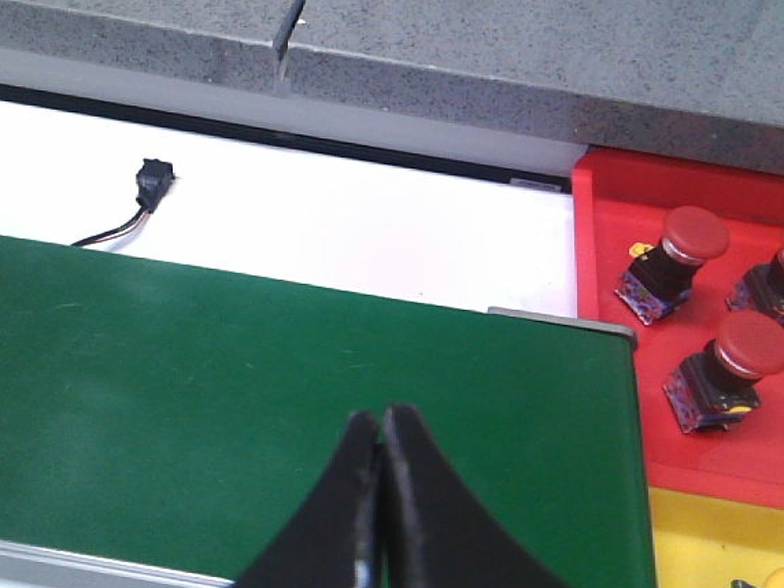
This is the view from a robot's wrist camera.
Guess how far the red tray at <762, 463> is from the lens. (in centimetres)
Approximately 38.5cm.
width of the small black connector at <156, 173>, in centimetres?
Approximately 2.2cm.
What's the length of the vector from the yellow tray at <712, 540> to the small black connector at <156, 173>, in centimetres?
Approximately 41.0cm.
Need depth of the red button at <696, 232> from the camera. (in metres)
Approximately 0.387m.
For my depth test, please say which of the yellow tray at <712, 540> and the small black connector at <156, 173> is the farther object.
The small black connector.
